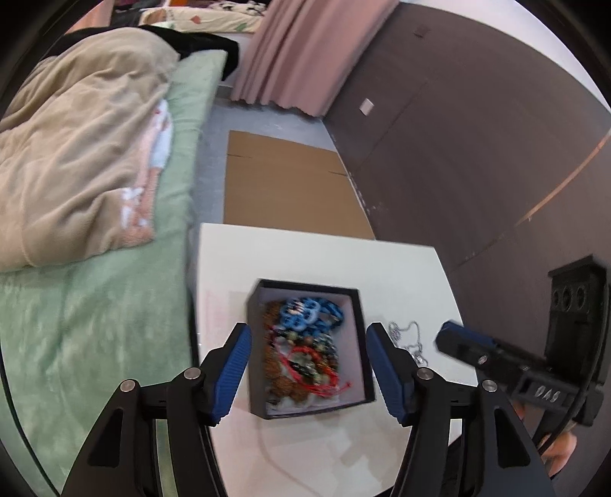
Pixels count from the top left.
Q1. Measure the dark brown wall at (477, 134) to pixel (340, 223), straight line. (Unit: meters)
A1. around 0.709 metres

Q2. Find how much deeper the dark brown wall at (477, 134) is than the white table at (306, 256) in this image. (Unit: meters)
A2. around 0.268 metres

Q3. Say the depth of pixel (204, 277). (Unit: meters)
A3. around 0.232 metres

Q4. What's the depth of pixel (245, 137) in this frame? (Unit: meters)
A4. around 1.094 metres

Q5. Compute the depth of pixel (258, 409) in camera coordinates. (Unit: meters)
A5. around 0.158 metres

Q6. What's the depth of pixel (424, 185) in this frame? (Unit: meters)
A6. around 0.824 metres

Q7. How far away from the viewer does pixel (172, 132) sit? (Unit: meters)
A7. around 0.322 metres

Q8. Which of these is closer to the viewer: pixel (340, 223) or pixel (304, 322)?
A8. pixel (304, 322)

